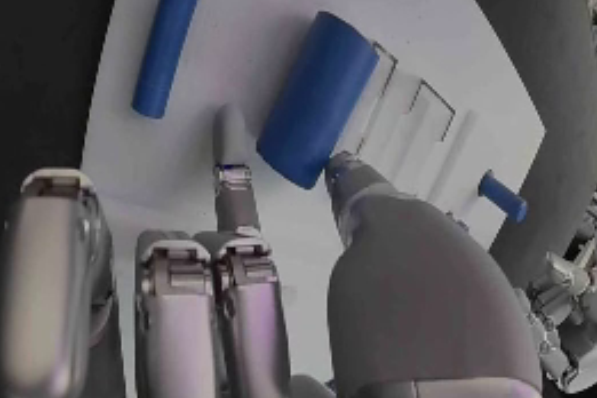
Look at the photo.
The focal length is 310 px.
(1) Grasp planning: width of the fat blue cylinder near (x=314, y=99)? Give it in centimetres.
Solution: My estimate is 3.1 cm.
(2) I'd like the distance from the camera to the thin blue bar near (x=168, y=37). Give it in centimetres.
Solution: Roughly 10.3 cm from the viewpoint.
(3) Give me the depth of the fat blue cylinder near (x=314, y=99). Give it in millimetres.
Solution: Somewhere near 125 mm.
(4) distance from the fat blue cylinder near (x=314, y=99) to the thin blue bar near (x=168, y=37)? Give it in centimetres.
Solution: Estimated: 6.2 cm.
